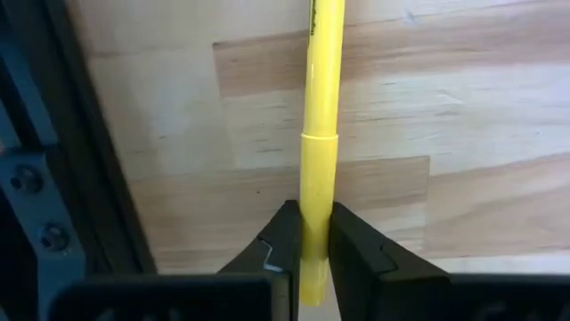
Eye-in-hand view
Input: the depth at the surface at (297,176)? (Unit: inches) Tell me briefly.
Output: Maybe 3.8 inches.
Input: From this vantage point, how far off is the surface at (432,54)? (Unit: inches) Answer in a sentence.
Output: Its depth is about 3.1 inches.
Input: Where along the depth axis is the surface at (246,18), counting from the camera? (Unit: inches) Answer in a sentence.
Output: It's 3.3 inches away.
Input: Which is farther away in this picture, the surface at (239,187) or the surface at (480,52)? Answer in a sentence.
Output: The surface at (239,187) lies farther out.
